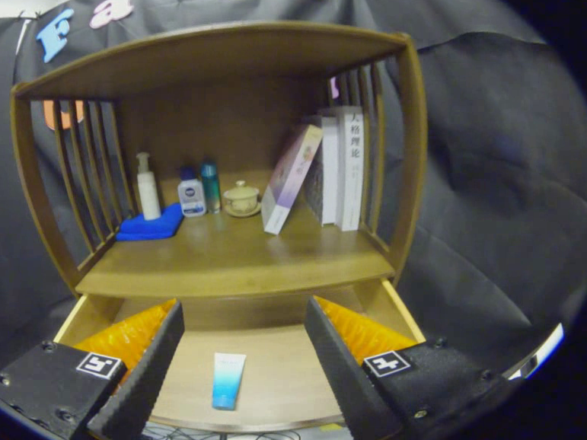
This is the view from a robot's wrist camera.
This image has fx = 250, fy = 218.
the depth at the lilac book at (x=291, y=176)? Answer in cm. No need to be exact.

44 cm

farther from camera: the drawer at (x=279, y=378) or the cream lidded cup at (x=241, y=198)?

the cream lidded cup

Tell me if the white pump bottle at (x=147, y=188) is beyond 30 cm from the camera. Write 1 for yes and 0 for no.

1

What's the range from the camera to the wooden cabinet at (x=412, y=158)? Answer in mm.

291 mm

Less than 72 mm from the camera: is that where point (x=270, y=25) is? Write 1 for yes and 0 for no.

0

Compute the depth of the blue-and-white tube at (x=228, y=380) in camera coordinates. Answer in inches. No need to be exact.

11 in

